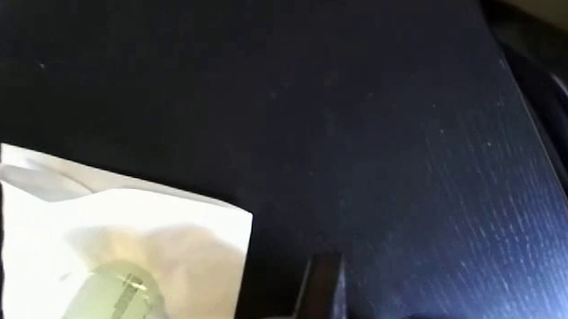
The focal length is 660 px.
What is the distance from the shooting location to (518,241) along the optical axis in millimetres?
421

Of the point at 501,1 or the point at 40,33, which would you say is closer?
the point at 501,1

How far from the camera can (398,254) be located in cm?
44.3

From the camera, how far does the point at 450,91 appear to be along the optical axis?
382 millimetres

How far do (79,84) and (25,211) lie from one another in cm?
10.4

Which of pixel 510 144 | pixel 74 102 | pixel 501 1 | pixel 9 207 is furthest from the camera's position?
pixel 9 207

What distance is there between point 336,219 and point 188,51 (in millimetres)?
139

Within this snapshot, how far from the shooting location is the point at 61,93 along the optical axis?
0.43 m

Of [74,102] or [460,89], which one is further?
[74,102]

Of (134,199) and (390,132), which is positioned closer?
(390,132)

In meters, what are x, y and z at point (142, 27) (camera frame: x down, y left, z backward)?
(-0.074, 0.078, -0.402)

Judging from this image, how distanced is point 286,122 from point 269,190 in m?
0.05

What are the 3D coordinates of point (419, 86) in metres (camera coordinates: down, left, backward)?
(-0.043, -0.079, -0.384)

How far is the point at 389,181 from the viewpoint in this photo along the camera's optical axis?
0.42 metres

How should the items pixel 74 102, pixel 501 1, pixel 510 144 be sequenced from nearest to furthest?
1. pixel 501 1
2. pixel 510 144
3. pixel 74 102

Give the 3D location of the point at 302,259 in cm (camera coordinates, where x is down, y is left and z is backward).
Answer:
(6.9, -1.3, -45.8)

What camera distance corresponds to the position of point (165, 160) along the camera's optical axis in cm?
44.0

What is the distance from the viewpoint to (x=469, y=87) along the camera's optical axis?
0.38 meters

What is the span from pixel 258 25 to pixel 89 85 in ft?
0.37

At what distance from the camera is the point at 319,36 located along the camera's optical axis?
0.38m

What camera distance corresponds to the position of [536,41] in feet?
1.04

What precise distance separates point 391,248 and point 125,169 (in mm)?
180

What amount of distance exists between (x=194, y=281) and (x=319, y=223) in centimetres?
10.3
